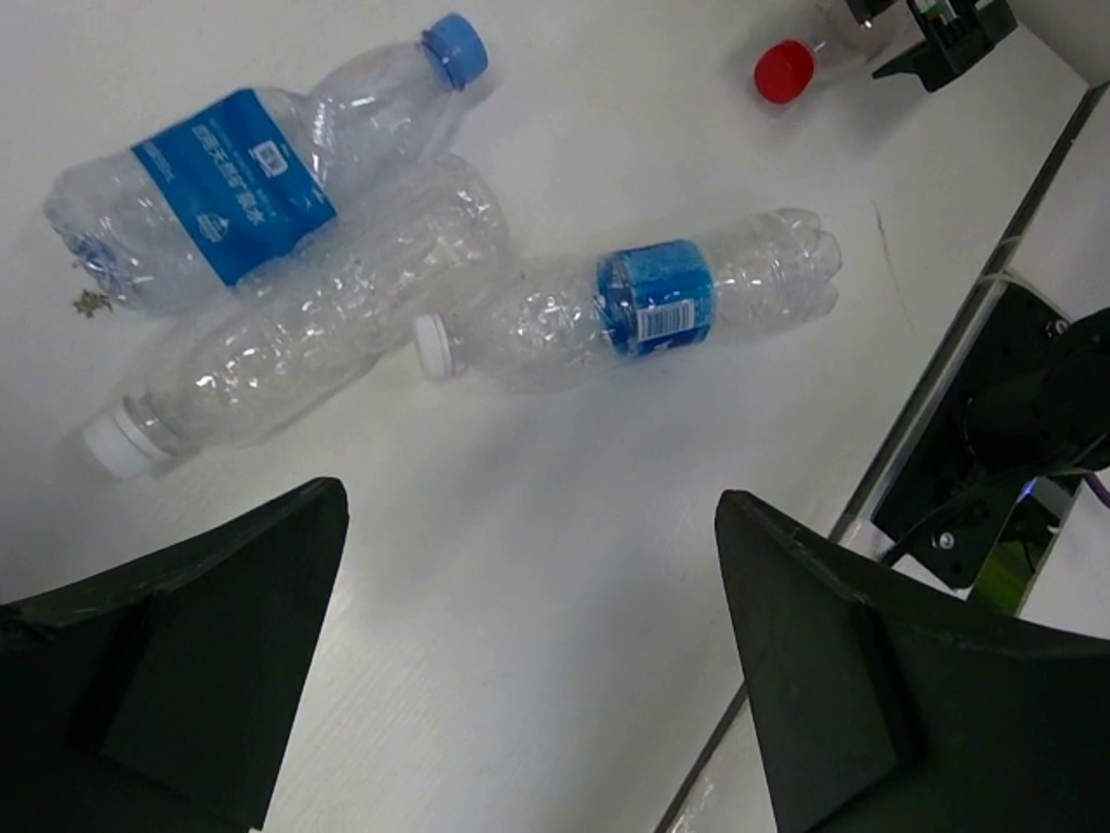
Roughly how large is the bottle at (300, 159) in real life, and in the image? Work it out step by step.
Physical size ≈ 21.1 cm
Endpoints: (79, 261), (476, 79)
Size in pixels = sqrt((476 - 79)^2 + (261 - 79)^2) = 437 px
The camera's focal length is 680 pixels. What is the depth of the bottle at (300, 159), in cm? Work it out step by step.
Distance from the camera = focal length * physical size / size in pixels = 680 * 21.1 / 437 = 32.8 cm
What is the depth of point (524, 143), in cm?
39.6
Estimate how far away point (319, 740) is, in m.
0.32
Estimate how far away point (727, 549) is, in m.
0.14
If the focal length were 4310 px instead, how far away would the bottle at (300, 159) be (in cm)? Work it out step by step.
Distance from the camera = focal length * physical size / size in pixels = 4310 * 21.1 / 437 = 208.1 cm
